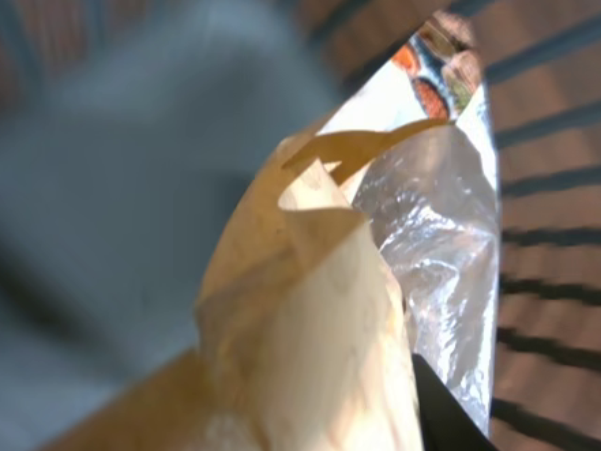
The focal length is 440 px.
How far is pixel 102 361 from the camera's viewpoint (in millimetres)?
242

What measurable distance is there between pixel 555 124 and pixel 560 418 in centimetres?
29.1

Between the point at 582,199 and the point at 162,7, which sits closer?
the point at 162,7

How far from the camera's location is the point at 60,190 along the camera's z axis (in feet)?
0.766

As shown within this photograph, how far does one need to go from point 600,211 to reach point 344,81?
13.37 inches

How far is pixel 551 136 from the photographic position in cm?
43.1

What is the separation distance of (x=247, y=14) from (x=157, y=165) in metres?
0.109

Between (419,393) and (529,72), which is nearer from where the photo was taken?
(419,393)

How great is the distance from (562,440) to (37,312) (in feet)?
1.501

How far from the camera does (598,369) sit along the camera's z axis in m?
0.441

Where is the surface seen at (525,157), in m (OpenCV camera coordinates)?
(0.220, -0.067, 0.420)

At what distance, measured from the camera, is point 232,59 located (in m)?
0.267

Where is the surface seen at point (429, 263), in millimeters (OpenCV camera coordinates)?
(40, 12, 134)

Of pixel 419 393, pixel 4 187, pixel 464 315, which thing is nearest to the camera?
pixel 419 393

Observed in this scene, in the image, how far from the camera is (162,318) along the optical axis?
253 millimetres

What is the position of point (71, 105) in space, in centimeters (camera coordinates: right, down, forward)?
(-12.0, -6.3, 23.7)

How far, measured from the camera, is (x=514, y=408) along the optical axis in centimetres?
39.1

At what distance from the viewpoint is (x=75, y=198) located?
0.236 metres

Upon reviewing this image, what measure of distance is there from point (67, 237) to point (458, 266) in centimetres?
19.7

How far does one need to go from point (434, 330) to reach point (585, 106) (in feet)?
1.455

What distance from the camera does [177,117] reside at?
0.255 m

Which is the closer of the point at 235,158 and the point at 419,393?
the point at 419,393

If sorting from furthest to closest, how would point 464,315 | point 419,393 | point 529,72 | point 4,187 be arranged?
point 529,72 → point 4,187 → point 464,315 → point 419,393
